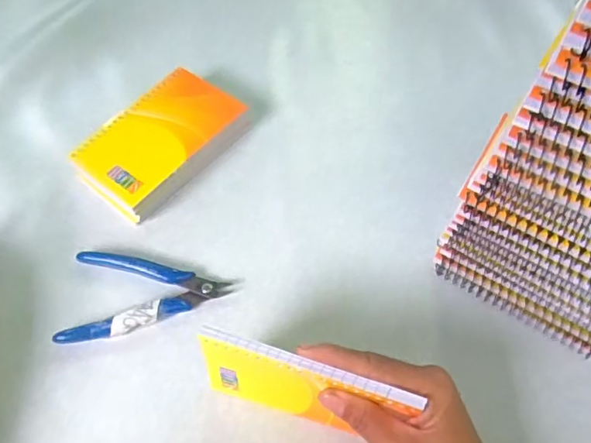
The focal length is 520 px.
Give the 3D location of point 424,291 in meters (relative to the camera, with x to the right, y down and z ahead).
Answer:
(0.097, 0.052, 0.385)

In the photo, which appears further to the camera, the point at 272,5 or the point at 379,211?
the point at 272,5

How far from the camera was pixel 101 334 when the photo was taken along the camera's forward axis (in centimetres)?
36.8

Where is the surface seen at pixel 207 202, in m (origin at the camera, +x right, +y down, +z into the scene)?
(-0.073, -0.016, 0.429)

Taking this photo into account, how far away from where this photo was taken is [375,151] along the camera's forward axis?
1.501 ft

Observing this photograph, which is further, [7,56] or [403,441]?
[7,56]

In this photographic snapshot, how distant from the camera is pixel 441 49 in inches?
19.87

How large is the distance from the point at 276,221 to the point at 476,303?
166 millimetres

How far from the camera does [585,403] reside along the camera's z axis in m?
0.348

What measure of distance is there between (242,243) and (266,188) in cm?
5.6

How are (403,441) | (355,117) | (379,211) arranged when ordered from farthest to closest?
(355,117), (379,211), (403,441)

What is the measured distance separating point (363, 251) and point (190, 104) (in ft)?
0.630

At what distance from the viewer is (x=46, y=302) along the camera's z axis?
1.257 ft

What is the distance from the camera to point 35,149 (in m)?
0.471

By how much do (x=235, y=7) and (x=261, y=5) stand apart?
0.028 metres

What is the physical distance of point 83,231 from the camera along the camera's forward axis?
414 mm

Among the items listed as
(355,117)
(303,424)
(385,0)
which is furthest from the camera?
(385,0)

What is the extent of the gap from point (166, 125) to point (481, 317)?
29.1cm

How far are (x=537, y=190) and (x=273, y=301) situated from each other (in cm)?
19.9

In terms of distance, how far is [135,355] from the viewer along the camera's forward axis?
0.369 metres

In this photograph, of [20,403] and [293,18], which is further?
[293,18]

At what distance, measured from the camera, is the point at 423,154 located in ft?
1.474

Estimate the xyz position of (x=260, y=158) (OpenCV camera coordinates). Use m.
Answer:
(-0.030, -0.055, 0.452)
